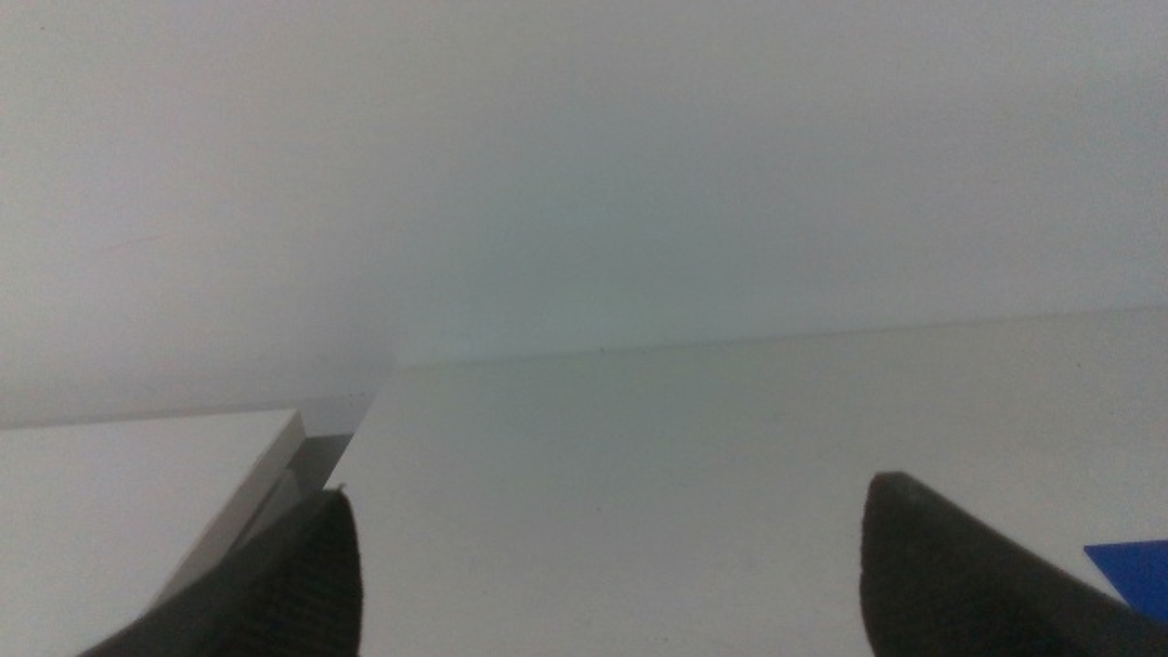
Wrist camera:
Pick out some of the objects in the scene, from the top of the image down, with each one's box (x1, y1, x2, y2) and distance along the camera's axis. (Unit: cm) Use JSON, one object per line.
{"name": "white cabinet", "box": [332, 310, 1168, 657], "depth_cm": 46.0}
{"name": "white cabinet", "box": [0, 411, 305, 657], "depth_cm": 50.3}

